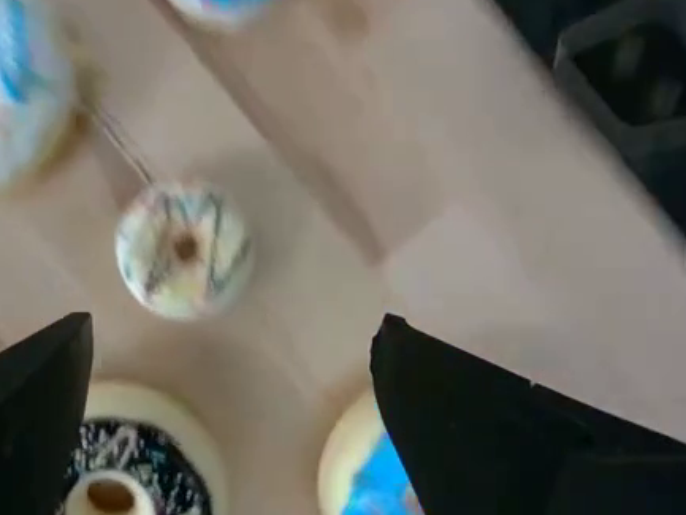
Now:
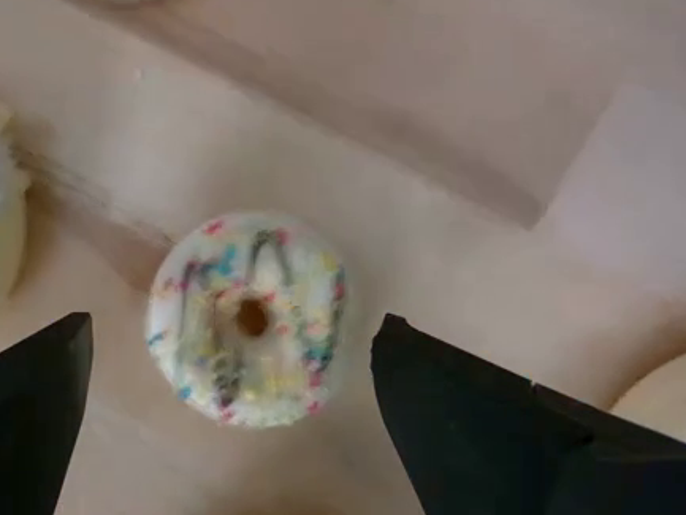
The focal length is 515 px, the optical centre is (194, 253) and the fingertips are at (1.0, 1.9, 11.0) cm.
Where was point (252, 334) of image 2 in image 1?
[182, 255]
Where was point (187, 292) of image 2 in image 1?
[153, 213]
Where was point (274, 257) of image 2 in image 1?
[214, 214]
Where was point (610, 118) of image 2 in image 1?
[445, 221]
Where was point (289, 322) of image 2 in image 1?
[206, 257]
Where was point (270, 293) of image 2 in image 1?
[203, 236]
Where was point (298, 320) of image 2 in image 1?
[212, 258]
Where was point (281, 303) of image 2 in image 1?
[207, 244]
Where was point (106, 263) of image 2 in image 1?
[106, 178]
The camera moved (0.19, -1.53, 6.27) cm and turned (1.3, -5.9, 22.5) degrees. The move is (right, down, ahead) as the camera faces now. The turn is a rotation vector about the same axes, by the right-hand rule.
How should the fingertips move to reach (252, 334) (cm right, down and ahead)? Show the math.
In image 1: (182, 255)
Lens distortion: small
Corrected for the turn = (182, 255) rotated by (-1.3, 5.9, -22.5) degrees = (238, 261)
Parallax in y = 261 - 334 = -73 px
Pixels from centre = 261 - 253 = 8 px
Depth = (focal length × move down - pixels from centre × move ahead) / parallax = (515 × (-1.53) - 8 × 6.27) / (-73) = (-787.95 - 50.16) / (-73) = -838.11 / (-73) = 11.5 cm
Right of the camera = (x - centre x) × depth / focal length = (252 - 194) × 11.5 / 515 = 1.3 cm
Down from the camera = (y - centre y) × depth / focal length = (334 - 253) × 11.5 / 515 = 1.8 cm
Offset = (right, down, depth) - fingertips = (1.3, 1.8, 11.5) - (1.0, 1.9, 11.0) = (0.3, -0.1, 0.5) cm
Would closing now pinch that exact spot? maybe
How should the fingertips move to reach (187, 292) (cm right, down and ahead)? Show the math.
In image 1: (153, 213)
Lens distortion: small
Corrected for the turn = (153, 213) rotated by (-1.3, 5.9, -22.5) degrees = (195, 233)
Parallax in y = 233 - 292 = -59 px
Pixels from centre = 233 - 253 = -20 px
Depth = (focal length × move down - pixels from centre × move ahead) / parallax = (515 × (-1.53) - (-20) × 6.27) / (-59) = (-787.95 - (-125.4)) / (-59) = -662.55 / (-59) = 11.2 cm
Right of the camera = (x - centre x) × depth / focal length = (187 - 194) × 11.2 / 515 = -0.2 cm
Down from the camera = (y - centre y) × depth / focal length = (292 - 253) × 11.2 / 515 = 0.8 cm
Offset = (right, down, depth) - fingertips = (-0.2, 0.8, 11.2) - (1.0, 1.9, 11.0) = (-1.2, -1.1, 0.2) cm
Would closing now pinch that exact spot? maybe
